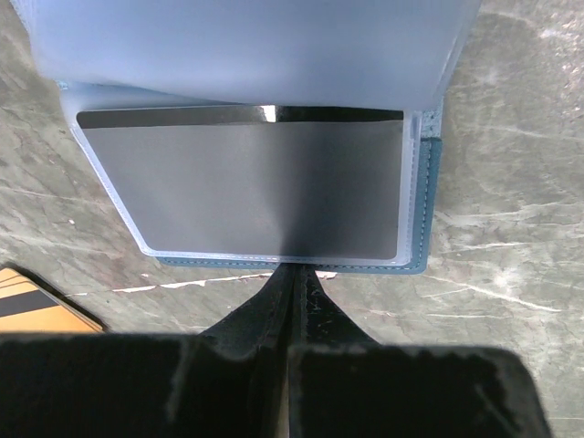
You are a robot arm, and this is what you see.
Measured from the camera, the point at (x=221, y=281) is 16.9 centimetres away.
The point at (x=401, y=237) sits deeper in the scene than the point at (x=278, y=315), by 2.6 centimetres.
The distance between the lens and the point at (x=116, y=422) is 3.0 centimetres.
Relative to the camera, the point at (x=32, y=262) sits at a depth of 18.5 centimetres.
